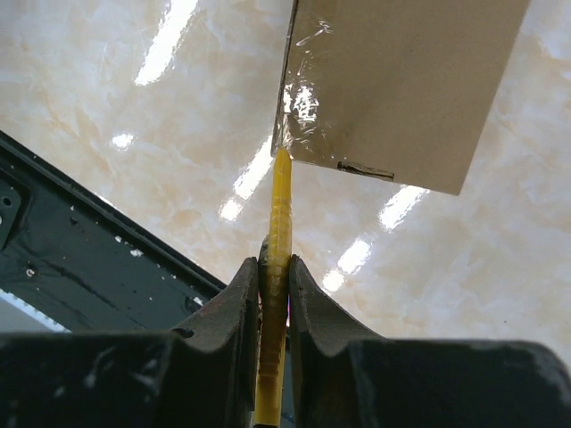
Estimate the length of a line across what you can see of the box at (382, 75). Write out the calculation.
Actual span ~ 10.2 cm
Edge pixels: (285, 55), (494, 98)
Apparent span = sqrt((494 - 285)**2 + (98 - 55)**2) = 213 px
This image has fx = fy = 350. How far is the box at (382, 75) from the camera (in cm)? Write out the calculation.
Distance = focal length * actual span / apparent span = 350 * 10.2 / 213 = 16.8 cm
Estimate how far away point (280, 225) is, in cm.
14.0
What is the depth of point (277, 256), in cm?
13.5
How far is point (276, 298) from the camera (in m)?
0.127
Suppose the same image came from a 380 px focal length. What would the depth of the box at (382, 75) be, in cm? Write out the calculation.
Distance = focal length * actual span / apparent span = 380 * 10.2 / 213 = 18.2 cm
